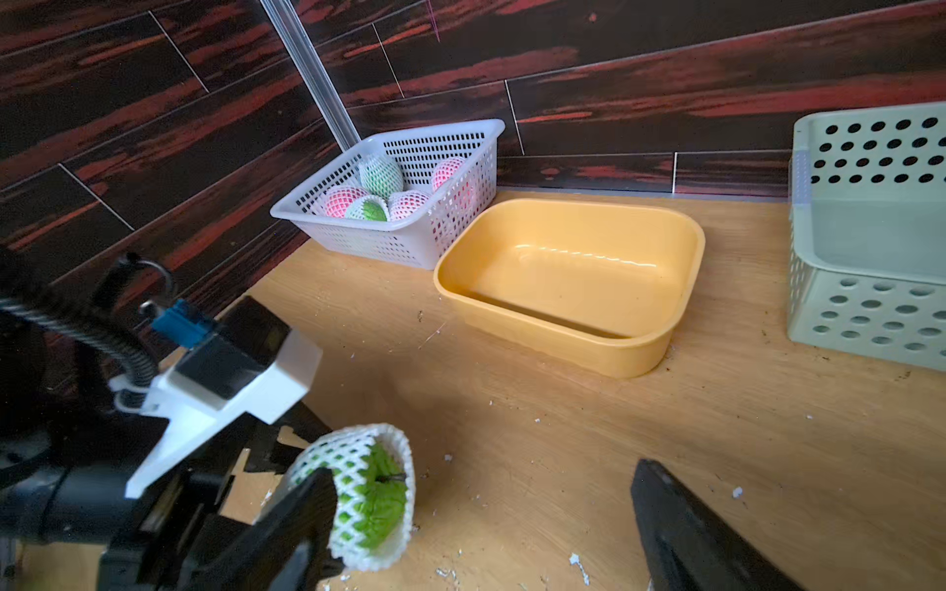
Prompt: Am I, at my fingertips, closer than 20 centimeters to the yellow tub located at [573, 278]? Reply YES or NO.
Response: NO.

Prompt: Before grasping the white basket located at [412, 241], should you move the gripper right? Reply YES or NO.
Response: NO.

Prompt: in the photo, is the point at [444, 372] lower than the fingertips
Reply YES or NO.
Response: NO.

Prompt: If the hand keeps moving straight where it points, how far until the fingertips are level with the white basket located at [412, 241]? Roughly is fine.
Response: The white basket located at [412, 241] is 0.34 meters ahead.

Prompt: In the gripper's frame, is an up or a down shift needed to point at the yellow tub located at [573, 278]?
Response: In the gripper's frame, pointing straight at the yellow tub located at [573, 278] requires the gripper to move down.

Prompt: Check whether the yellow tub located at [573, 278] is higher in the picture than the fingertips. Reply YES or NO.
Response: YES.

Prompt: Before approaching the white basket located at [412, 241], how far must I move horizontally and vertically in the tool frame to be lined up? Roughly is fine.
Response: Aligning the claw with the white basket located at [412, 241] in the gripper's own frame takes 0.09 meters left and 0.04 meters down.

